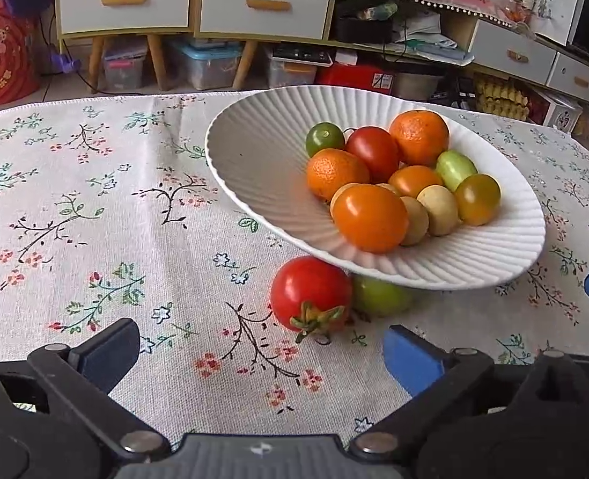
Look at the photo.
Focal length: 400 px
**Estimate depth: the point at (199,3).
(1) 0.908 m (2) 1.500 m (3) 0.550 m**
(1)

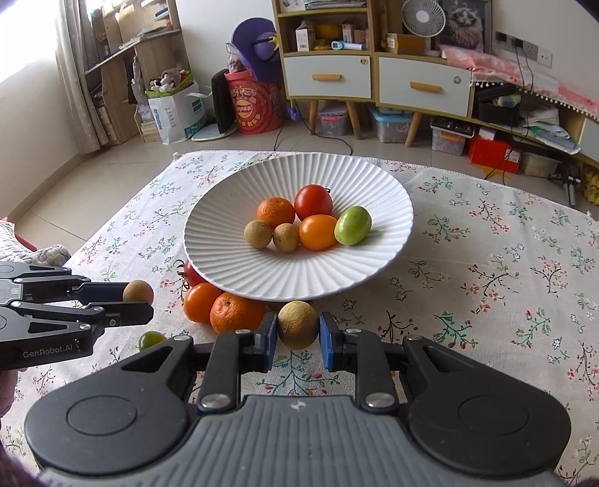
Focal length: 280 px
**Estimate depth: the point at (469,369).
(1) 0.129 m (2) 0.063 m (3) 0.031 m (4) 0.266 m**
(2)

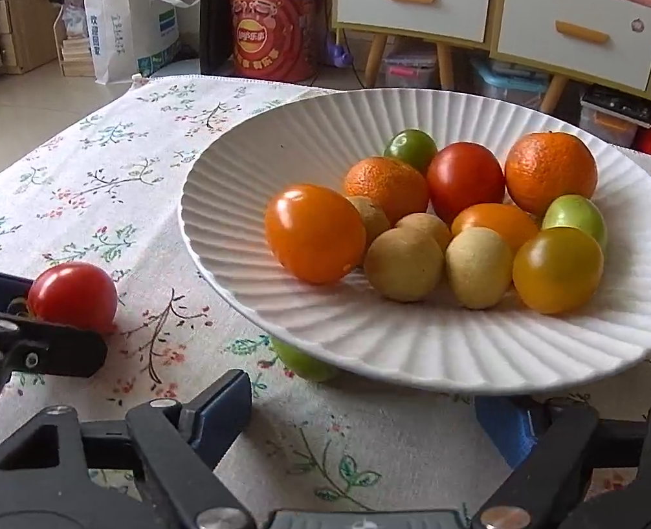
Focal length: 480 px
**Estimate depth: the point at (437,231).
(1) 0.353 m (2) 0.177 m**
(2)

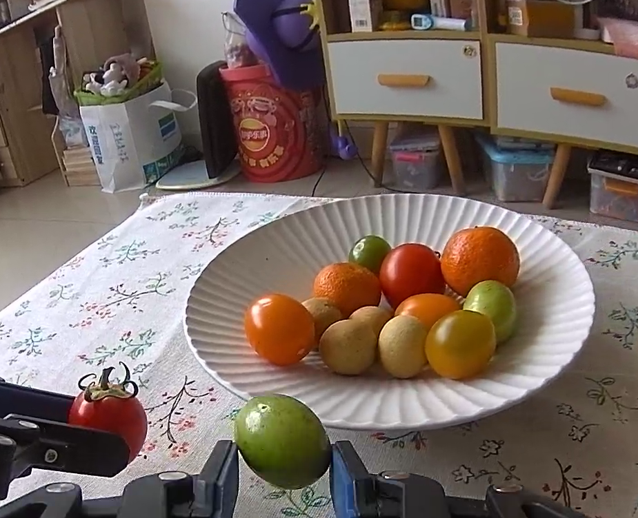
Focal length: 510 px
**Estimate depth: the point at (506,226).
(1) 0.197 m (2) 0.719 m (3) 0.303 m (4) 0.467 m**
(3)

